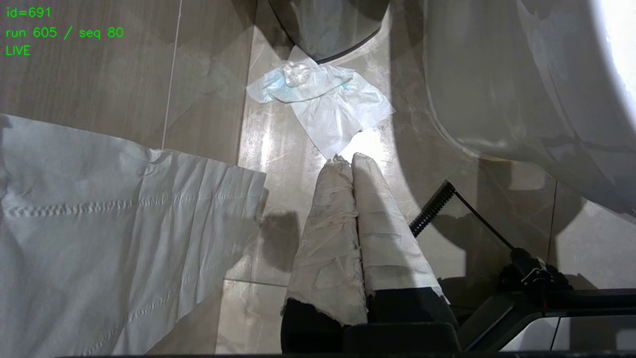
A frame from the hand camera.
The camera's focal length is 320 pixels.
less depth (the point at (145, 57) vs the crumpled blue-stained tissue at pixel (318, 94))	the point at (145, 57)
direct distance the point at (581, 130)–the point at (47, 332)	32.7 cm
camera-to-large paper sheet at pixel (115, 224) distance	11.6 cm
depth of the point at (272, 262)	59.5 cm
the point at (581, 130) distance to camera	24.1 cm
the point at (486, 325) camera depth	39.1 cm
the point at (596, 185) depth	27.5 cm
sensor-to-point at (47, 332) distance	9.4 cm
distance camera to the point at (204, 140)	47.8 cm
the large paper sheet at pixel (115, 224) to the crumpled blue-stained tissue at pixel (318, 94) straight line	53.4 cm
